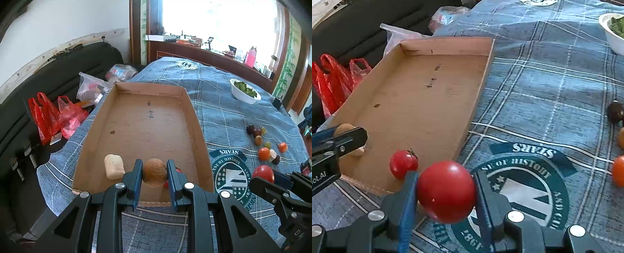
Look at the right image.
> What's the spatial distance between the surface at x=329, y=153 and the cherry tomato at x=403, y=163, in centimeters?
Estimated: 10.5 centimeters.
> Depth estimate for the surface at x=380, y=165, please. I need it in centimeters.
25.0 centimeters from the camera.
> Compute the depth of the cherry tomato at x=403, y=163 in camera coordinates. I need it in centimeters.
The cherry tomato at x=403, y=163 sits about 21.8 centimeters away.
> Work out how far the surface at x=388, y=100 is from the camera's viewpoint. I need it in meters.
Its depth is about 0.332 meters.
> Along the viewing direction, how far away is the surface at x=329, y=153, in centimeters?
Close to 11.7 centimeters.
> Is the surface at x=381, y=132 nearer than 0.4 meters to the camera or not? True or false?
True.
